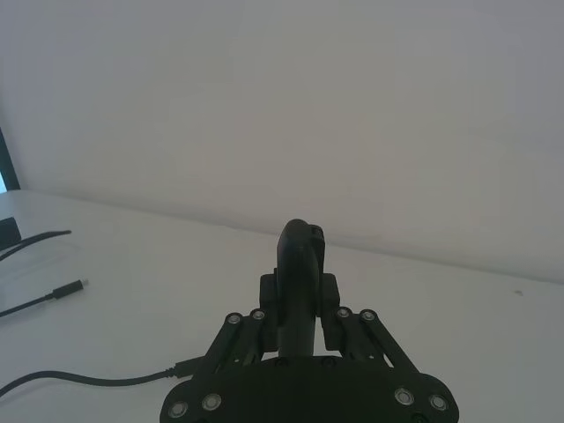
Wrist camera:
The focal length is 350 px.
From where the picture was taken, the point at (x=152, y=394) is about 28.0 cm away.
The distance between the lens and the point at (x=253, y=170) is 53.2 cm.
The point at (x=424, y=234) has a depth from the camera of 48.9 cm.
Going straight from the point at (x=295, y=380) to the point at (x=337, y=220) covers 42.6 cm.
